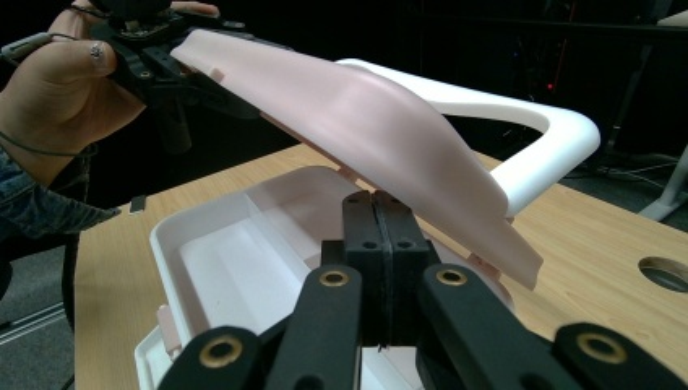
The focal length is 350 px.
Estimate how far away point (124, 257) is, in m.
0.442
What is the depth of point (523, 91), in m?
1.827
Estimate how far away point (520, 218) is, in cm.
44.2
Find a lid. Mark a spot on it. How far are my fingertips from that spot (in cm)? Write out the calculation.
Where the fingertips would meet: pixel (371, 221), depth ~ 11.2 cm
Lid: pixel (339, 108), depth ~ 8.9 cm
Ahead = object depth - fingertip depth = 8.9 - 11.2 = -2.3 cm
Right of the fingertips ~ -1.0 cm
Down from the fingertips ~ -3.0 cm
Straight-line distance = sqrt(ahead**2 + right**2 + down**2) = sqrt((-2.3)**2 + (-1.0)**2 + (-3.0)**2) = 3.9 cm
